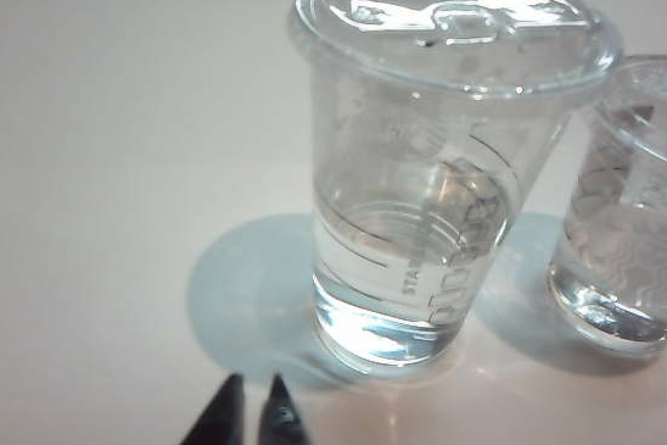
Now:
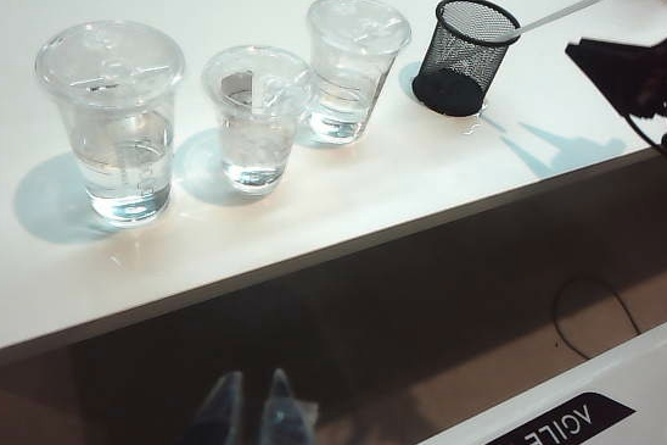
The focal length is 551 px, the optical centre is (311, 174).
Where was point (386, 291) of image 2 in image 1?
out of view
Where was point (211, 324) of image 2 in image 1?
out of view
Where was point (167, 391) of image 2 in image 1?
out of view
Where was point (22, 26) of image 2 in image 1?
[248, 45]
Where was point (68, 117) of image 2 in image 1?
[339, 121]
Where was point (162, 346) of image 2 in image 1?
out of view
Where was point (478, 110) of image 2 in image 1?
out of view
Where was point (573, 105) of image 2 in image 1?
out of view
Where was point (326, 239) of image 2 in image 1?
out of view
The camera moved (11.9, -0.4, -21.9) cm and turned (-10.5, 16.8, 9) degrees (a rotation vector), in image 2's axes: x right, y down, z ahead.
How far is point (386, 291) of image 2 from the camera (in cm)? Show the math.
In image 1: out of view, so can't triangulate
Depth by eye ≈ 131.8 cm
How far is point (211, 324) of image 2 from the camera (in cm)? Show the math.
In image 1: out of view, so can't triangulate
Depth by eye ≈ 120.0 cm
